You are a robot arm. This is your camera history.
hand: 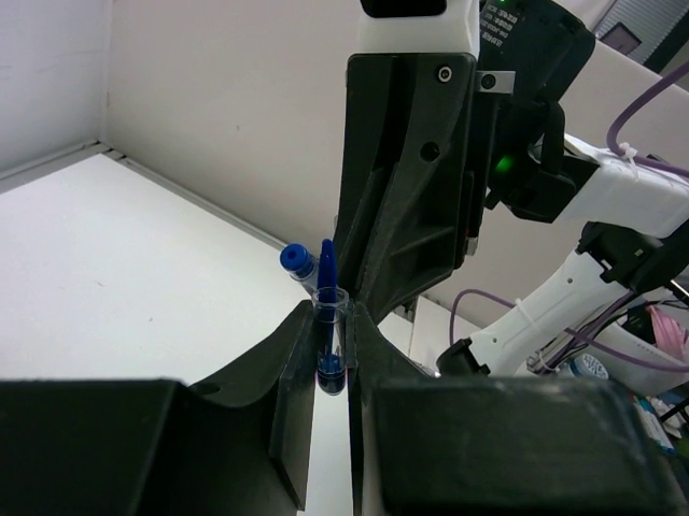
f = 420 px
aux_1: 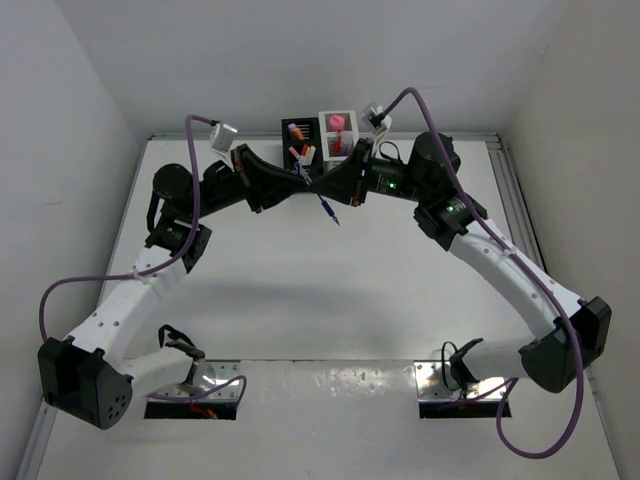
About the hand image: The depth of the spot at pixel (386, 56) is 18.4 cm.
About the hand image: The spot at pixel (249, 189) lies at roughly 89.1 cm from the camera.
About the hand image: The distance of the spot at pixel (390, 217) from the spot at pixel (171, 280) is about 57.0 cm.
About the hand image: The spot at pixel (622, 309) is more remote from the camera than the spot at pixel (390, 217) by 59.1 cm.
